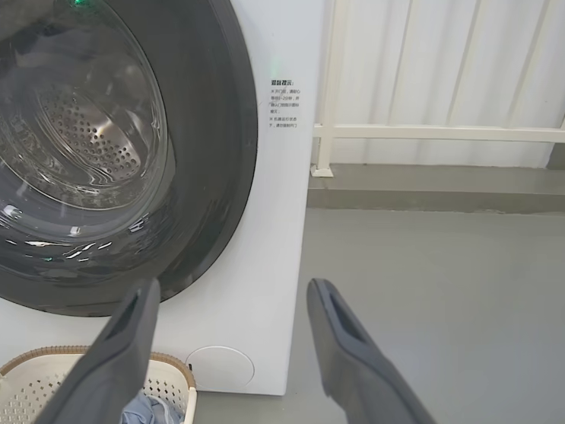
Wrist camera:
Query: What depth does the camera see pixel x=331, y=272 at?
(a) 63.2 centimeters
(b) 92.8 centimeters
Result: (b) 92.8 centimeters
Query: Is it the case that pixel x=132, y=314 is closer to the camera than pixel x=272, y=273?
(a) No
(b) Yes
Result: (b) Yes
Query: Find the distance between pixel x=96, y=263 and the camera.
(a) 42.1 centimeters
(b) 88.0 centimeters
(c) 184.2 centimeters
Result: (a) 42.1 centimeters
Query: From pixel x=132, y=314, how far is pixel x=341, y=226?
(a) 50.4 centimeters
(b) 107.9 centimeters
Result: (b) 107.9 centimeters
